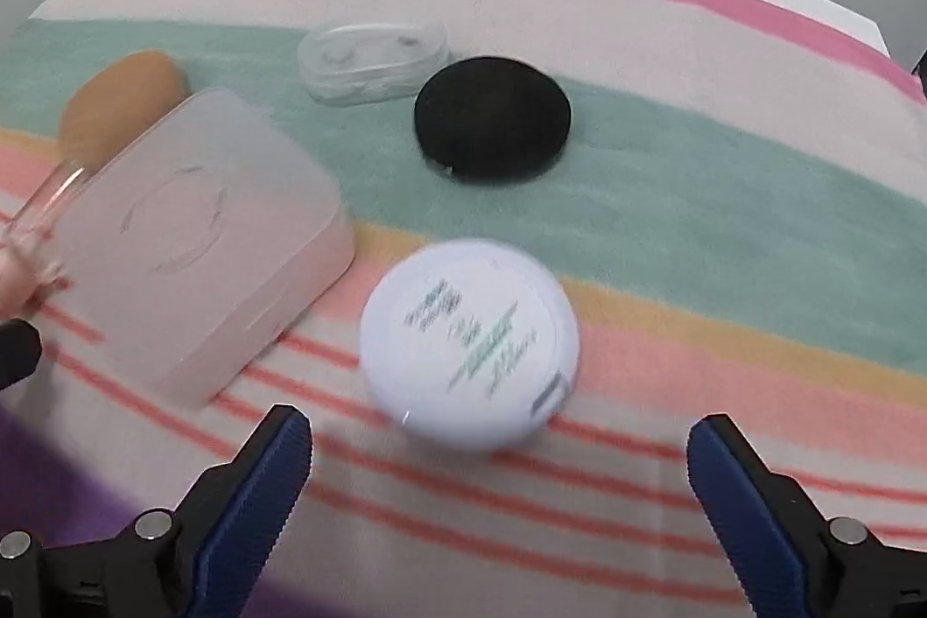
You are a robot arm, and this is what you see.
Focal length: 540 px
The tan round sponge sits 6.9 inches from the camera.
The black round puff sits 6.9 inches from the camera.
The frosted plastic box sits 5.3 inches from the camera.
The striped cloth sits 6.6 inches from the camera.
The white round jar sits 5.2 inches from the camera.
